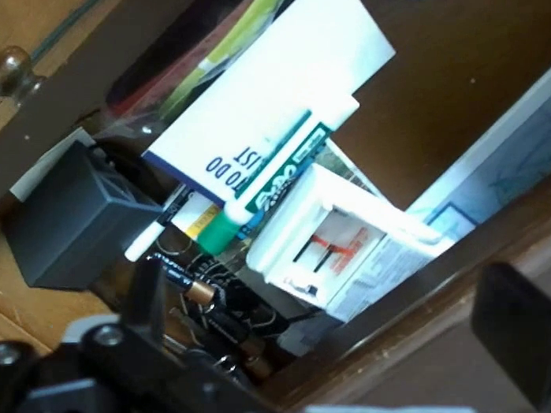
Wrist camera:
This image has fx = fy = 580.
1. Can you tell me whether the Expo dry-erase marker seen at (280,176) or the spot at pixel (9,110) is closer to the camera?
Expo dry-erase marker seen at (280,176)
2. How far away from the viewer does the white box seen at (340,239) sit, in inches? Just the number.
12.9
3. What's the distance to the spot at pixel (270,260) from the camera position, in inches? Just the number.
12.8
4. how far away is the black box seen at (74,219) from the camera in this shot
Report lengths in inches. Just the number.
11.7
5. How far off is the spot at pixel (433,48) from whoever took this picture, in inches? Just the number.
12.6
6. Work out which of the spot at pixel (275,201) and the spot at pixel (303,11) is closer to the camera.
spot at pixel (303,11)
7. Distance of the spot at pixel (30,208) from camera < 30 inches? Return a boolean.
true
